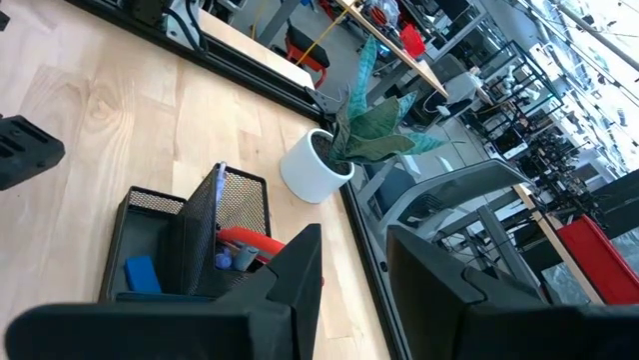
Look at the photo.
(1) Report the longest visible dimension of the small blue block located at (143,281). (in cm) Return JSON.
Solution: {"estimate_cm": 3.2}
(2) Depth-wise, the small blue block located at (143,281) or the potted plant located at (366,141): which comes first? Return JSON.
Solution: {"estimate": "small blue block"}
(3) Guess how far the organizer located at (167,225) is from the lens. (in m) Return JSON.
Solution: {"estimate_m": 0.323}
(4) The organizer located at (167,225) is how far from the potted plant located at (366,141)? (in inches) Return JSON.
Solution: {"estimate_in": 9.8}
